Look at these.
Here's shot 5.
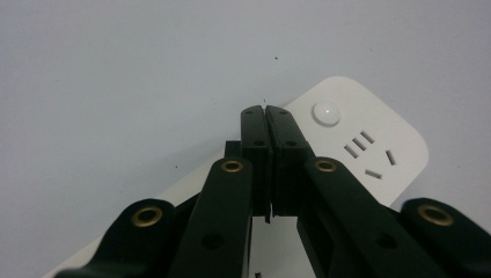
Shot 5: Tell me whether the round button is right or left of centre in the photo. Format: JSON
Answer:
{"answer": "right"}
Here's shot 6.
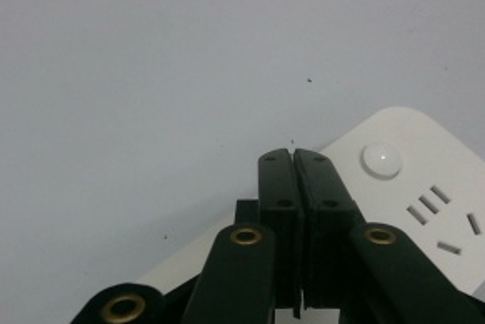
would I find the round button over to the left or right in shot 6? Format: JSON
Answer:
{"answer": "right"}
